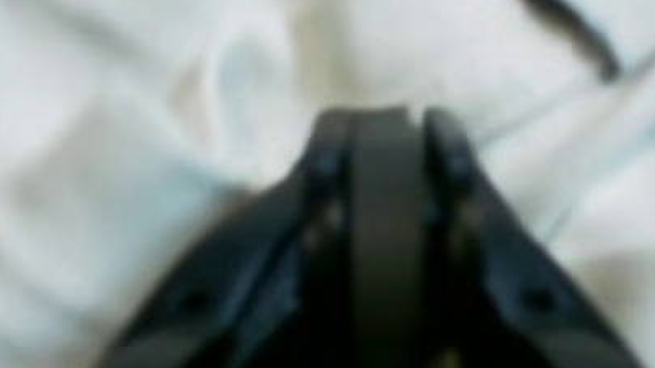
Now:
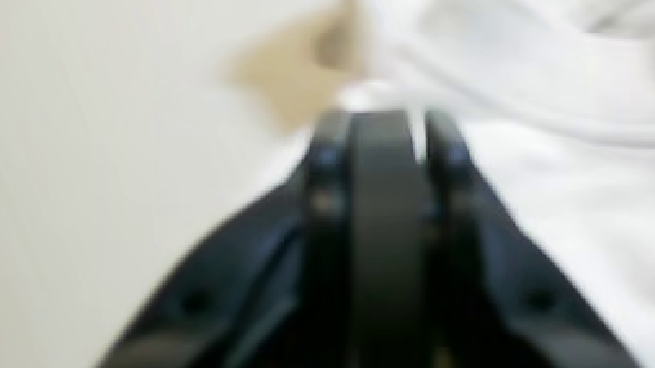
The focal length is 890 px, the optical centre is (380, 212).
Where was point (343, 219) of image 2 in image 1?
on the gripper
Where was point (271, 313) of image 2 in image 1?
on the gripper
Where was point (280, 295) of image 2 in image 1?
on the gripper
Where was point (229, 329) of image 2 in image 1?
on the gripper
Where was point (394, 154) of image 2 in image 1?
on the gripper
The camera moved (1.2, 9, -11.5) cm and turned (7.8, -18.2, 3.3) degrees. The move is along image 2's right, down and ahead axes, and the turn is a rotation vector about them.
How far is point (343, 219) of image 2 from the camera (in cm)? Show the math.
Same point in image 1: it moves with the camera, so can't triangulate
Depth ~ 10.2 cm
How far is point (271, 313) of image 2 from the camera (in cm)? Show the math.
Same point in image 1: it moves with the camera, so can't triangulate
Depth ~ 8.8 cm
